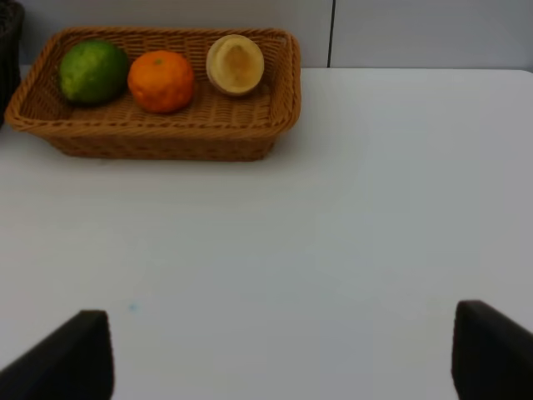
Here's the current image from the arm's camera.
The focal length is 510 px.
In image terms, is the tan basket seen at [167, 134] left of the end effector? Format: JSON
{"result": true}
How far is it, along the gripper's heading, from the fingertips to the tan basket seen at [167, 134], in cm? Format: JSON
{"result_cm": 42.4}
